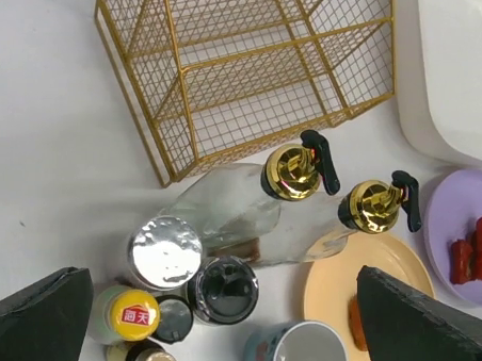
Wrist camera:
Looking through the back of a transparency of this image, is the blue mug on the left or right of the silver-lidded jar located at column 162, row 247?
Left
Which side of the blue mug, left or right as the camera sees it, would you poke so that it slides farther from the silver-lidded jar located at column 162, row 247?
Left
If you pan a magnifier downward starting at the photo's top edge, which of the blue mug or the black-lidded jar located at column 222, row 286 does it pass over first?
The black-lidded jar
